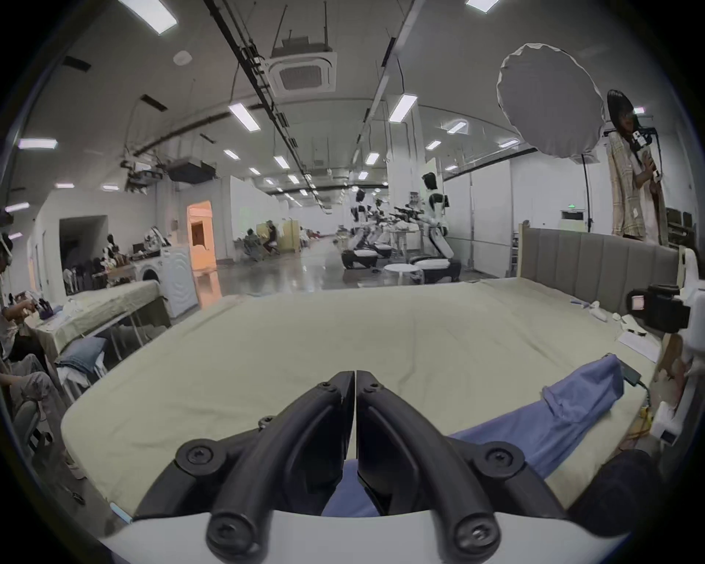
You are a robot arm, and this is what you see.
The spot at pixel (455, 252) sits 3.92 m from the camera.
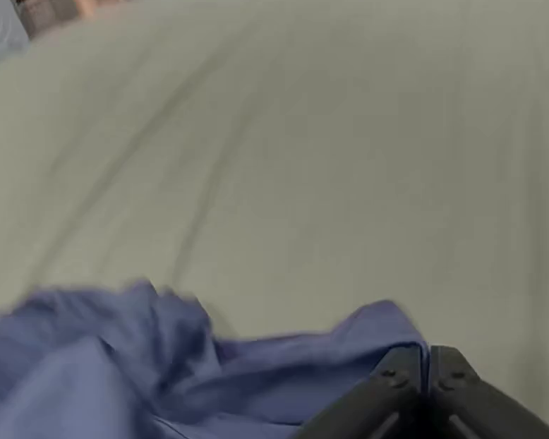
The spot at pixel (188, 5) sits 0.62 m from the camera.
